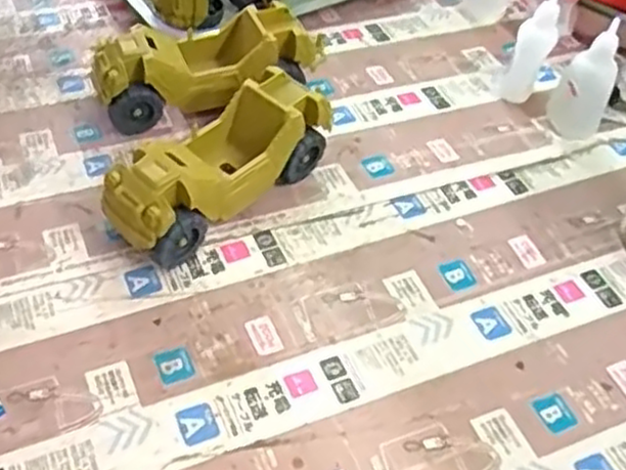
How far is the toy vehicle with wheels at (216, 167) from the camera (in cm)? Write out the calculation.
Endpoints: (115, 233), (317, 92)
Actual size ≈ 16.0 cm
Size in the image = √((317 − 115)² + (233 − 92)²) = 246 px
Focal length ≈ 730 px
Distance = focal length × actual size ÷ size in the image = 730 × 16.0 ÷ 246 = 47.5 cm
